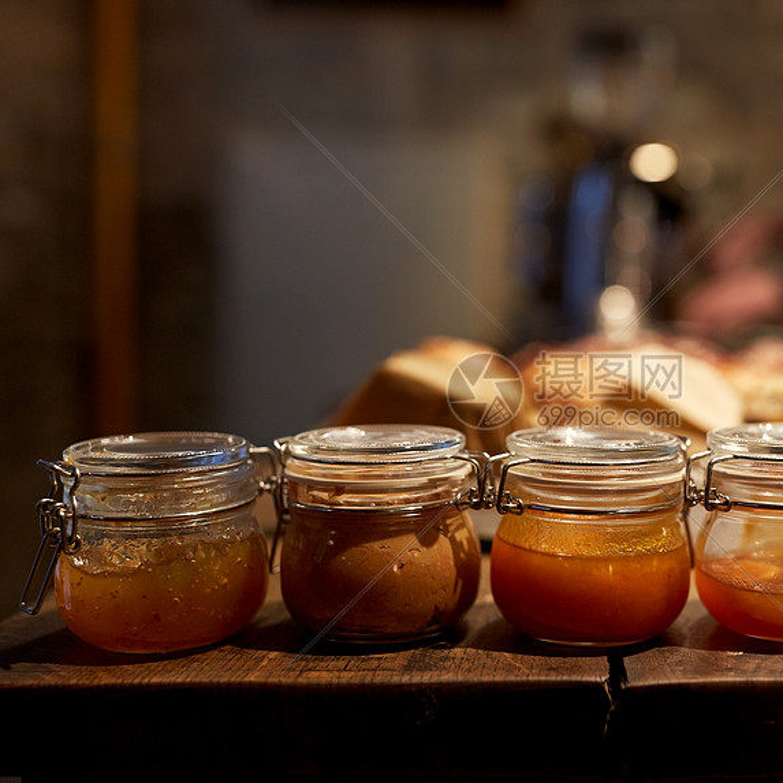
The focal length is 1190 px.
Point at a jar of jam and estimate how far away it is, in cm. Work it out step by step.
Location: (155, 539)
Opposite edges: (21, 601), (269, 478)
Size in the image = √((269 − 21)² + (601 − 478)²) = 277 px
True size ≈ 12.0 cm
Depth = focal length × true size / size in the image = 1190 × 12.0 / 277 = 51.6 cm
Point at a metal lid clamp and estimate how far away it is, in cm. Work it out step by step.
Location: (53, 530)
Opposite edges: (33, 614), (69, 465)
Size in the image = √((69 − 33)² + (614 − 465)²) = 153 px
True size ≈ 6.6 cm
Depth = focal length × true size / size in the image = 1190 × 6.6 / 153 = 51.3 cm
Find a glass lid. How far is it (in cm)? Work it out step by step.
Location: (157, 452)
Opposite edges: (63, 457), (249, 448)
Size in the image = √((249 − 63)² + (457 − 448)²) = 186 px
True size ≈ 8.3 cm
Depth = focal length × true size / size in the image = 1190 × 8.3 / 186 = 53.1 cm
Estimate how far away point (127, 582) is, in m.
0.507
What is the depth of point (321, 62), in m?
1.931
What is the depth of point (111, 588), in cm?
50.8
